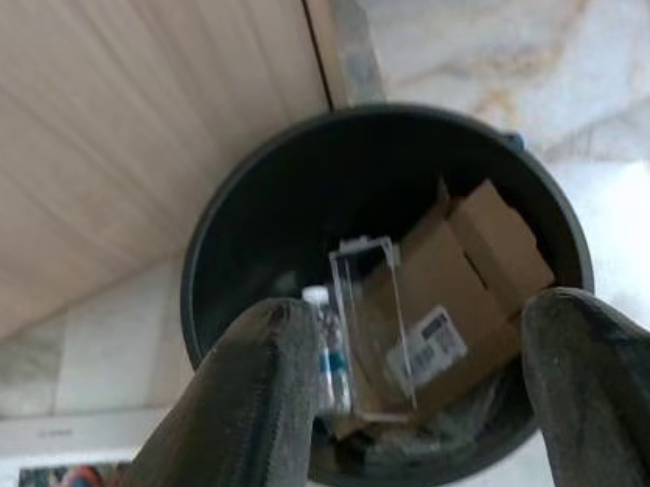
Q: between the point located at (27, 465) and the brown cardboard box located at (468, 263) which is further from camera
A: the point located at (27, 465)
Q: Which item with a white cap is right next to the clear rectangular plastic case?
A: A clear plastic bottle is next to the case.
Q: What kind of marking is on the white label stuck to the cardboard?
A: The label has dark printed marks on it.
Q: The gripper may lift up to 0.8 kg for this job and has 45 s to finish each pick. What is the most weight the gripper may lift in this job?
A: The gripper may lift up to 0.8 kg.
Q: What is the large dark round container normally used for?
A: It is normally used for holding rubbish.
